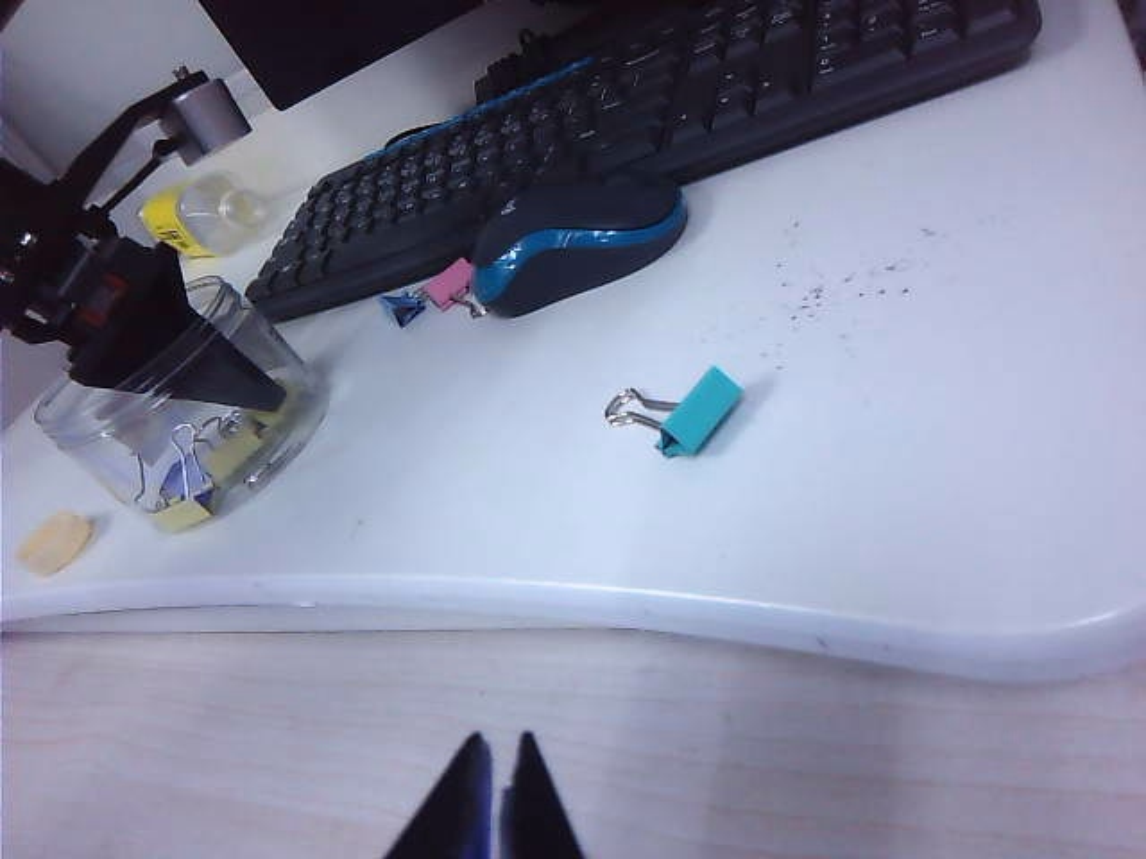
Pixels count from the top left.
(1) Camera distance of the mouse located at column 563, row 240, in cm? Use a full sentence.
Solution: The estimated depth of the mouse located at column 563, row 240 from the camera is 32.6 cm.
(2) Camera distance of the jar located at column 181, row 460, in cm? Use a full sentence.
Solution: The estimated depth of the jar located at column 181, row 460 from the camera is 34.1 cm.
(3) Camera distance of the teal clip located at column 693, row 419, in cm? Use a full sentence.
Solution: The estimated depth of the teal clip located at column 693, row 419 from the camera is 23.1 cm.
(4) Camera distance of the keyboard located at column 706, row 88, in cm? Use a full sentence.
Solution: The estimated depth of the keyboard located at column 706, row 88 from the camera is 37.4 cm.
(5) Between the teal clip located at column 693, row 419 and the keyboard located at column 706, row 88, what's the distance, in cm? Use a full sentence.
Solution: distance from the teal clip located at column 693, row 419 to the keyboard located at column 706, row 88 is roughly 21.1 cm
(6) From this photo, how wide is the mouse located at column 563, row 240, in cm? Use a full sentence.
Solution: The mouse located at column 563, row 240 is roughly 4.7 cm across.
